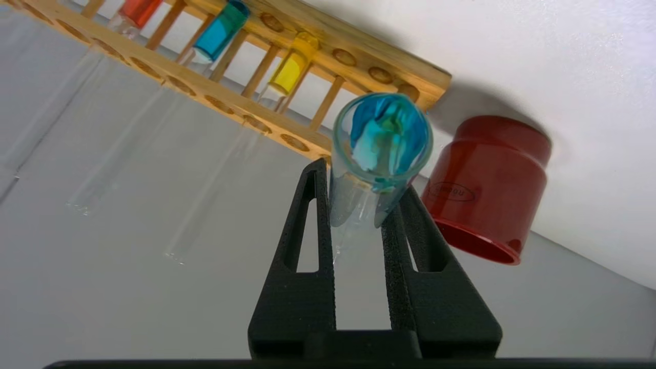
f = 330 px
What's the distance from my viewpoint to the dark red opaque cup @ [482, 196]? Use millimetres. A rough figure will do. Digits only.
219
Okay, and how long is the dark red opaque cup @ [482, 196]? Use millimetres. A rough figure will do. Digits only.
114
